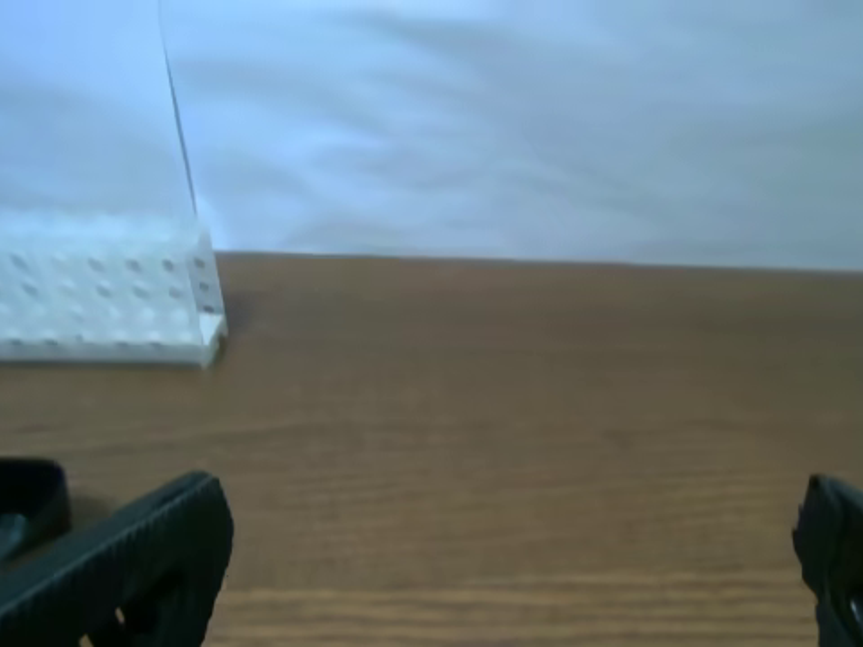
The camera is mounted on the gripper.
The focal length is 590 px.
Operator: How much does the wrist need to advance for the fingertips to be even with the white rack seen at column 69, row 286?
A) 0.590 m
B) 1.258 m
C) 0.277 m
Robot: C)
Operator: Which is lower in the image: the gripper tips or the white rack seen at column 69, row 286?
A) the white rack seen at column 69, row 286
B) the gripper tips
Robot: B)
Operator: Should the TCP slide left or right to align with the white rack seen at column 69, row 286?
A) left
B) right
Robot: A)
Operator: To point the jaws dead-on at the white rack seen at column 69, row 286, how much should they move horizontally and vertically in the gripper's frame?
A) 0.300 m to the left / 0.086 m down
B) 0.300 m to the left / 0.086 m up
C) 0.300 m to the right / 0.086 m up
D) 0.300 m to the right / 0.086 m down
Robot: A)
